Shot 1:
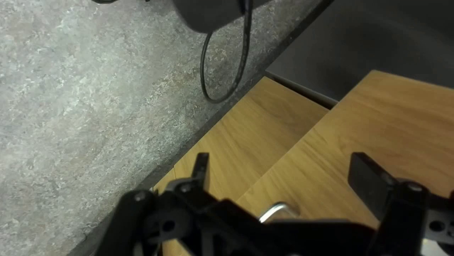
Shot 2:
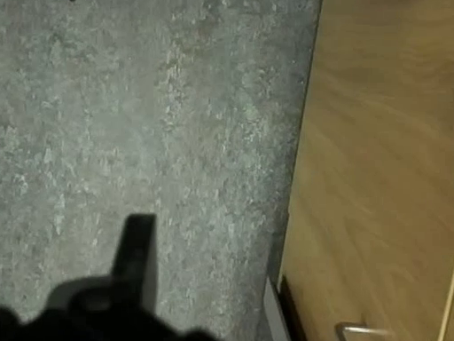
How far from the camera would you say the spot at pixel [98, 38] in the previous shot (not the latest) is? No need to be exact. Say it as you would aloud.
eighty-two centimetres
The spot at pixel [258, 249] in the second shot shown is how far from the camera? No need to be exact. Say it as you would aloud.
one hundred fifteen centimetres
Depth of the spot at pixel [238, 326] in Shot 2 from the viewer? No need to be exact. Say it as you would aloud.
one hundred nineteen centimetres
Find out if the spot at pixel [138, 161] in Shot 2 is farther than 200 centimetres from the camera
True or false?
false
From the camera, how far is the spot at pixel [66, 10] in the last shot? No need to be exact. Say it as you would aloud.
one hundred three centimetres
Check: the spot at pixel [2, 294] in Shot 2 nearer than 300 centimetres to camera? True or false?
true
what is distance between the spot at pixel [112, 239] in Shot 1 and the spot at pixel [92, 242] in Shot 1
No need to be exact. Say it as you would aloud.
one hundred nineteen centimetres
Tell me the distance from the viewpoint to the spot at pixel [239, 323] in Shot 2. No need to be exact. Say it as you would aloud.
one hundred nineteen centimetres
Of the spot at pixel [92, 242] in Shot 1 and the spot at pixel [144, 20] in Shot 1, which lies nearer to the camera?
the spot at pixel [144, 20] in Shot 1
